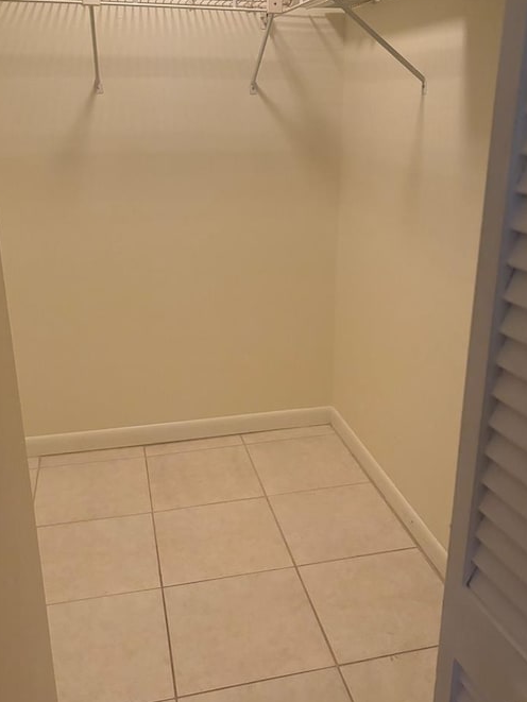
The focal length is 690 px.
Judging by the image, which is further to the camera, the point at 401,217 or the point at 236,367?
the point at 236,367

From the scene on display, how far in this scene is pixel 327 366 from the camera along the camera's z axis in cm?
297

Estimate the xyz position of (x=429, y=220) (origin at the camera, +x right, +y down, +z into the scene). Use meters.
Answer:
(0.48, -0.38, 1.98)

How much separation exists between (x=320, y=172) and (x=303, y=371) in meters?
0.83

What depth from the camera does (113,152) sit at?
97.9 inches

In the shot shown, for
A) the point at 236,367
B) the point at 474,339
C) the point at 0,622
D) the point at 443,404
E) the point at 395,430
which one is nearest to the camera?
the point at 474,339

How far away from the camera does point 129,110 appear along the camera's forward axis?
2.45 metres

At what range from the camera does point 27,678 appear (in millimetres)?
1094

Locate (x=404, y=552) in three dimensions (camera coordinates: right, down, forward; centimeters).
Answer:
(45, 65, 219)

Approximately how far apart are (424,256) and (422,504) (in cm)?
80

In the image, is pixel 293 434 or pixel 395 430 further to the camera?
pixel 293 434

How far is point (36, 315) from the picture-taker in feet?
8.54

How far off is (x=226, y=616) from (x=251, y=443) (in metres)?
1.03

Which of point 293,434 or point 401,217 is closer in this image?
point 401,217

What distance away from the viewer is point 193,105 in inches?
98.4

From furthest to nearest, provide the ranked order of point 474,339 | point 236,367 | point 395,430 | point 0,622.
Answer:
point 236,367
point 395,430
point 0,622
point 474,339

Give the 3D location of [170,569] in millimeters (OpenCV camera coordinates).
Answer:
(-287, 675, 2117)

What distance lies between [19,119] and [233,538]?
161 cm

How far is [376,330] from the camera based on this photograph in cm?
246

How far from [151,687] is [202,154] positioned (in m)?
1.78

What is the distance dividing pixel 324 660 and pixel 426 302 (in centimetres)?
105

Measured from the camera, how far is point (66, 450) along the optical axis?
9.20ft

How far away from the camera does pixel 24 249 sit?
2.51 m
